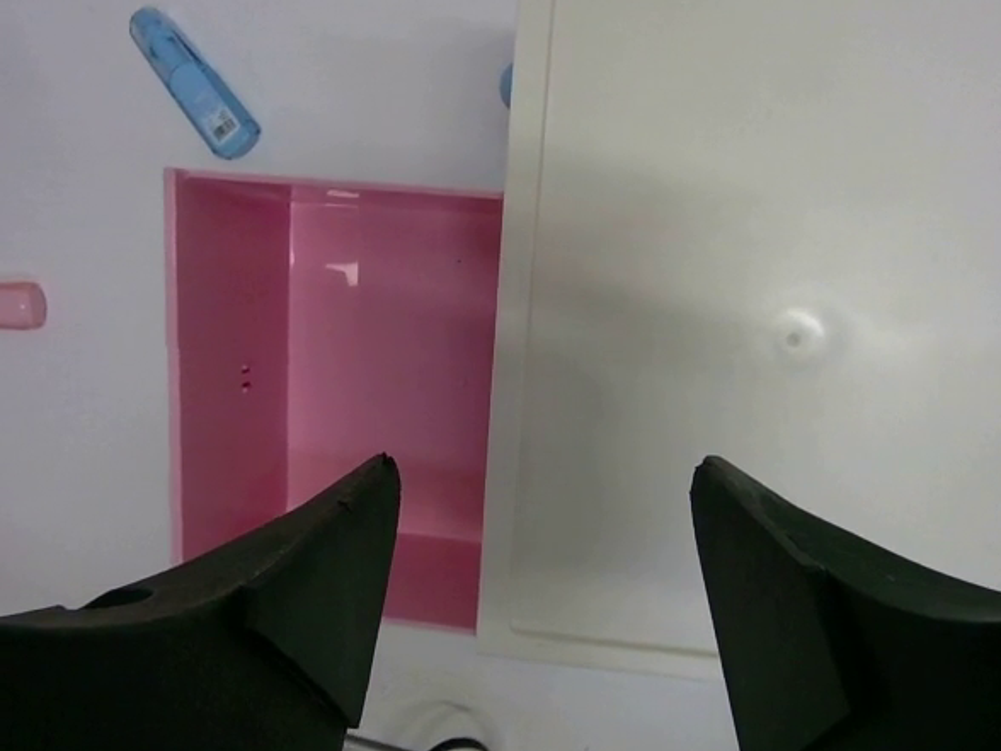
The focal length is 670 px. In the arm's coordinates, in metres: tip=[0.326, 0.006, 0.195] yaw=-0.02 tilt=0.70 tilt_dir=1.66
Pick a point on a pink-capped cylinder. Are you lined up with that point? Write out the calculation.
Pink-capped cylinder: at (21, 297)
Where the gripper would land if lowered straight down: (564, 411)
Offset right in the image ≈ -0.315 m
Offset up in the image ≈ 0.029 m
Image right, in the arm's axes = (cos(yaw), sin(yaw)) = (cos(-0.02), sin(-0.02)) = (1.000, -0.020)
Image up, in the arm's axes = (-sin(yaw), cos(yaw)) = (0.020, 1.000)
Move = offset right × image right + offset up × image up = -0.315 × (1.000, -0.020) + 0.029 × (0.020, 1.000) = (-0.314, 0.035) m
New position = tip + move = (0.326, 0.006) + (-0.314, 0.035) = (0.012, 0.041) m
Distance to move = √((-0.314)² + 0.035²) = 0.316 m
Lined up (within 0.02 m)? 0.316 ≥ 0.02, so no
